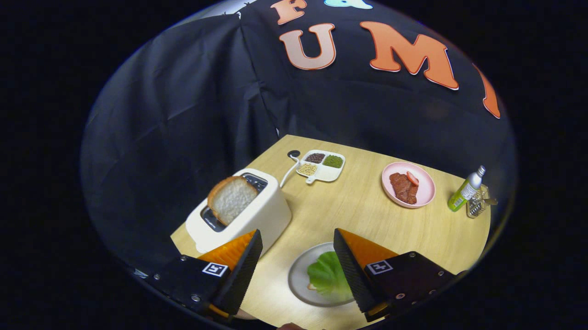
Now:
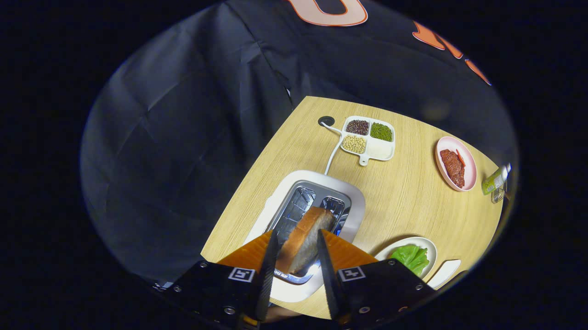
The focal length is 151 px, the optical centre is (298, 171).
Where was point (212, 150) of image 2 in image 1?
[205, 167]
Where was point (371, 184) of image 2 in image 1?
[313, 199]
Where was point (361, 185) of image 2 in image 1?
[305, 199]
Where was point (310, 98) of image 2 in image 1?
[289, 136]
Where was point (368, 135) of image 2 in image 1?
[320, 164]
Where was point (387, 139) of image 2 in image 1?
[336, 166]
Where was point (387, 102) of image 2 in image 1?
[353, 140]
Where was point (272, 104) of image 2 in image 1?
[262, 140]
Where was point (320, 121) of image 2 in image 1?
[289, 153]
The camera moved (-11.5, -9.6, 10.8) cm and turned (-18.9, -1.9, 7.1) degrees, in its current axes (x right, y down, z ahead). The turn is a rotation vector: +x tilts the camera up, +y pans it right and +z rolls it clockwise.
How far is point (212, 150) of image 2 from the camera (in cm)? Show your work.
In image 1: (205, 167)
Lens distortion: too large to triangulate
Depth ≈ 66.0 cm
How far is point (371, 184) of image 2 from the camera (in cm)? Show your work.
In image 1: (313, 199)
Lens distortion: too large to triangulate
Depth ≈ 33.2 cm
